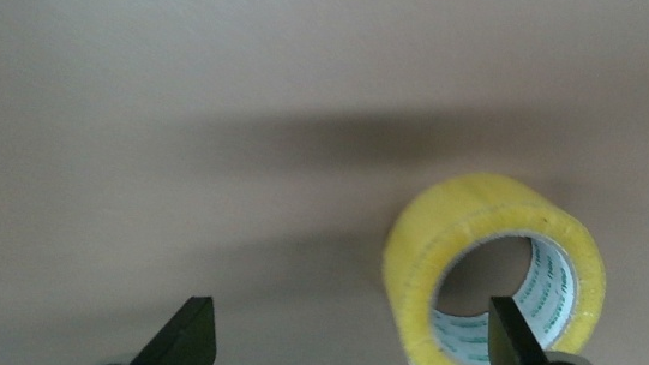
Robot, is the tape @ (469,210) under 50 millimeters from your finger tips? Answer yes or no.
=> No.
